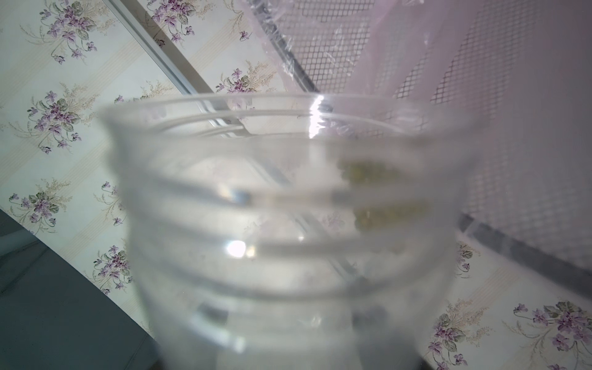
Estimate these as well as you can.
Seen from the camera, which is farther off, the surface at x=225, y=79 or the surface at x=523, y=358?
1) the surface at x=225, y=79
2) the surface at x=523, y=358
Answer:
1) the surface at x=225, y=79
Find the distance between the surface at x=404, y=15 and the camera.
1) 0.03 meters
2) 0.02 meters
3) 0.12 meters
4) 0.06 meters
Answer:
3) 0.12 meters
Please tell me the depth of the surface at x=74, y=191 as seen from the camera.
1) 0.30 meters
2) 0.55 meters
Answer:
2) 0.55 meters
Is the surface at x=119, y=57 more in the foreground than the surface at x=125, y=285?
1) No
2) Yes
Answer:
2) Yes
